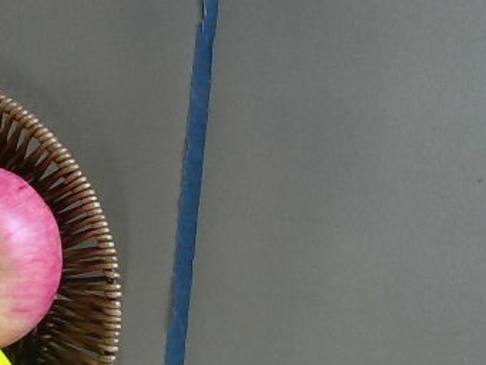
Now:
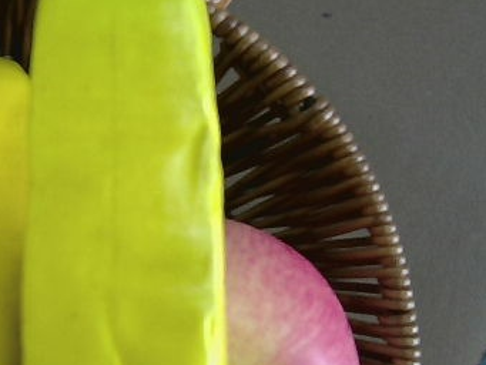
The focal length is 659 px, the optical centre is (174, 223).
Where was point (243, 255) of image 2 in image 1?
out of view
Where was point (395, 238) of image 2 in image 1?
[50, 134]
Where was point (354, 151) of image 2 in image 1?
[7, 99]
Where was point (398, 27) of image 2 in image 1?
[37, 18]
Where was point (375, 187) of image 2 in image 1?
[30, 115]
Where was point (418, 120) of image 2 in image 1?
[74, 65]
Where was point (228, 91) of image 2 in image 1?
out of view
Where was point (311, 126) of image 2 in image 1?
out of view
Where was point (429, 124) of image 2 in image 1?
[82, 64]
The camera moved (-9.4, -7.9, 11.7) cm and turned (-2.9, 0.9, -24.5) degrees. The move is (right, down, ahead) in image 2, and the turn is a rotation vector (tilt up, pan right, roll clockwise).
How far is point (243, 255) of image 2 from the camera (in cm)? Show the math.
Same point in image 1: out of view, so can't triangulate
Estimated depth ≈ 14.1 cm
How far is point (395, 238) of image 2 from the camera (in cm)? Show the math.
Same point in image 1: (50, 134)
Lens distortion: small
With the camera's turn undone = (50, 134) rotated by (2.9, -0.9, 24.5) degrees = (94, 54)
Disparity in x = 94 − 395 = -301 px
Pixels from centre = 94 − 174 = -80 px
Depth = (focal length × move right − pixels from centre × move ahead) / disparity = (659 × (-9.4) − (-80) × 11.7) / (-301) = (-6194.6 − (-936)) / (-301) = -5258.6 / (-301) = 17.5 cm
